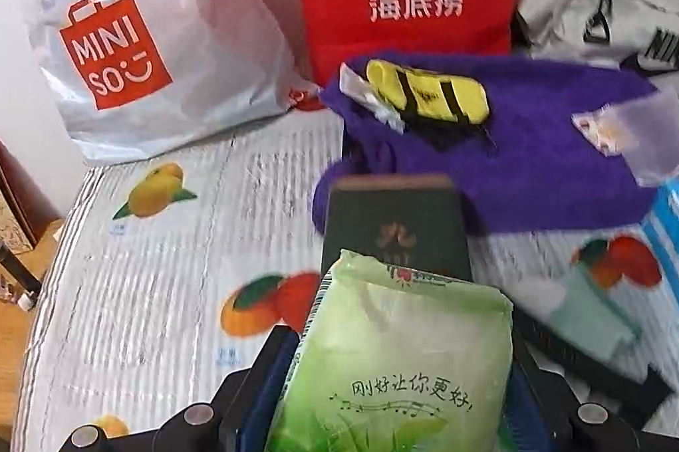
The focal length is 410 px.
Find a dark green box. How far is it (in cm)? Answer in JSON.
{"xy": [395, 228], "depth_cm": 22.0}
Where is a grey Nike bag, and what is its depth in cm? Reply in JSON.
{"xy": [634, 35], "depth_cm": 36.7}
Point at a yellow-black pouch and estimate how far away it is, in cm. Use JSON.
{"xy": [428, 95], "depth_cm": 35.6}
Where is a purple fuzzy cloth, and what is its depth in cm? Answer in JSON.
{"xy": [535, 141], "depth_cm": 36.0}
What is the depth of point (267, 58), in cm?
34.9
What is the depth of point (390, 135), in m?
0.35
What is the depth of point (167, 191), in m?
0.33
